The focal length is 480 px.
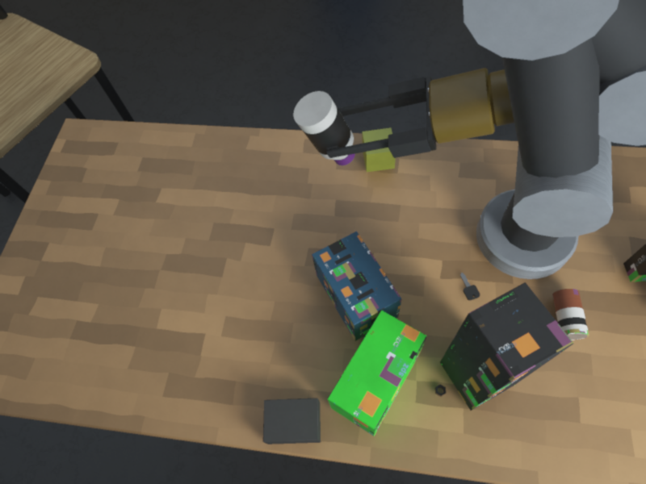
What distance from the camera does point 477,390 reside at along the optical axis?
54.7 cm

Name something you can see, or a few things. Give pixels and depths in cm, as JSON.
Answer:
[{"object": "key", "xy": [469, 289], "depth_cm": 68.2}, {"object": "box", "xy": [355, 284], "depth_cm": 62.3}, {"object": "battery", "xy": [570, 313], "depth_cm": 62.7}]

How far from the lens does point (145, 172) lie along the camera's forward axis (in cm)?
82.9

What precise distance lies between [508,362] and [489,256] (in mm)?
274

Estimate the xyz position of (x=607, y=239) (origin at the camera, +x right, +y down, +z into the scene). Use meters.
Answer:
(0.417, -0.003, 0.704)

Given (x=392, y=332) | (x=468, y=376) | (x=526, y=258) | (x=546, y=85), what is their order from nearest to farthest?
(x=546, y=85)
(x=468, y=376)
(x=392, y=332)
(x=526, y=258)

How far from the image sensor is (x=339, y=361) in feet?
2.144

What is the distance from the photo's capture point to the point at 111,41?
203.8 cm

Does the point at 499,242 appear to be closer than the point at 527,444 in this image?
No

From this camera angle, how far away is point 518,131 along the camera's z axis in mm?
502

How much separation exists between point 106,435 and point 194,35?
1.566 m

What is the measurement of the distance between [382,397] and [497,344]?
0.166 metres

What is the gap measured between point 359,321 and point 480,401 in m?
0.167

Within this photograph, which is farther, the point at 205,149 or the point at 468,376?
the point at 205,149

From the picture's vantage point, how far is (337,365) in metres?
0.651

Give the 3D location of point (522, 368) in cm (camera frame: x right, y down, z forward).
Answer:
(18.1, 11.4, 43.5)

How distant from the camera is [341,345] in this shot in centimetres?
66.3

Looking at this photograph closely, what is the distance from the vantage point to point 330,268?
0.636 m
